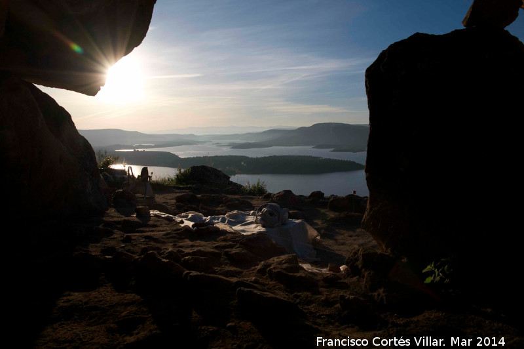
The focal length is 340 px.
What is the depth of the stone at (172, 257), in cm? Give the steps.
Edges: (164, 252), (181, 259)
Physical size ≈ 20.0 cm
Apparent size = sqrt((181 - 164)^2 + (259 - 252)^2) = 18 px
Distance = focal length * physical size / apparent size = 340 * 20.0 / 18 = 377.8 cm
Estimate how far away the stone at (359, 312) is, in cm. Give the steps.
Edges: (338, 301), (381, 321)
Physical size ≈ 34.9 cm
Apparent size = sqrt((381 - 338)^2 + (321 - 301)^2) = 47 px
Distance = focal length * physical size / apparent size = 340 * 34.9 / 47 = 252.5 cm
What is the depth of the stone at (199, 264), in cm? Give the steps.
Edges: (180, 263), (213, 265)
Physical size ≈ 35.2 cm
Apparent size = sqrt((213 - 180)^2 + (265 - 263)^2) = 33 px
Distance = focal length * physical size / apparent size = 340 * 35.2 / 33 = 362.7 cm
